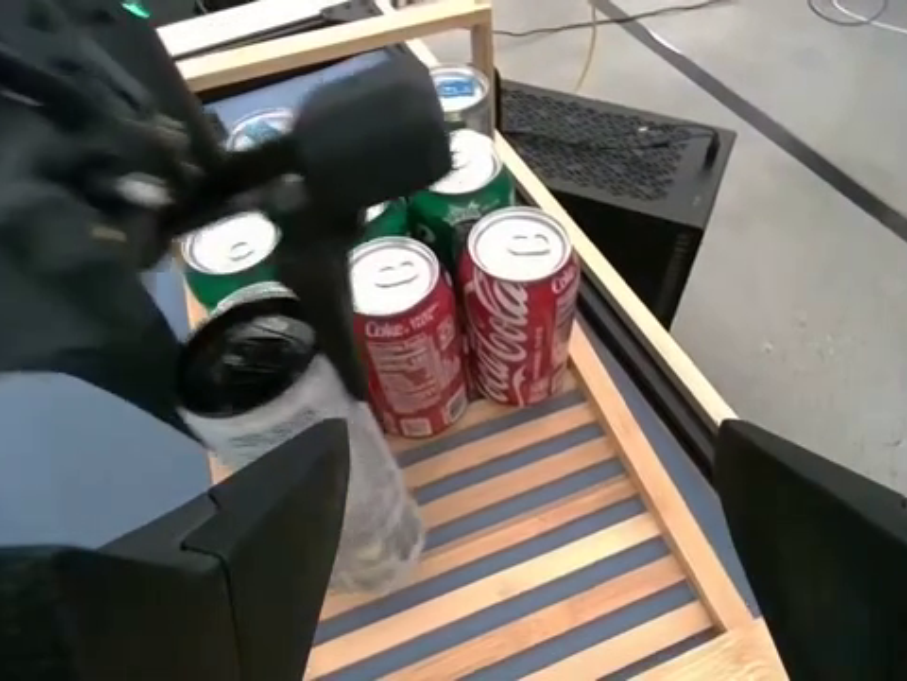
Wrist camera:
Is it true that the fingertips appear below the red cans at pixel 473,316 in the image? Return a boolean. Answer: true
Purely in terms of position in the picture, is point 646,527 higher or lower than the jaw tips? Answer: lower
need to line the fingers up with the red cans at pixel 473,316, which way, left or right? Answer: left
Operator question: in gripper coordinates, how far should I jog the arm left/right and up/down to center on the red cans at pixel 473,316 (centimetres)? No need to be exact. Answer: left: 1 centimetre; down: 5 centimetres
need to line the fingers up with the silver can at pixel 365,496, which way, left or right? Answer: left
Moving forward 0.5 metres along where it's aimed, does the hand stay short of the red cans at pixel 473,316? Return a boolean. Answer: false
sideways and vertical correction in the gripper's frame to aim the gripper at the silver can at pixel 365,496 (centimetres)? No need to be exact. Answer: left: 6 centimetres; down: 9 centimetres
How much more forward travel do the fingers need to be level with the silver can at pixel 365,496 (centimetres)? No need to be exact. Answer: 12 centimetres
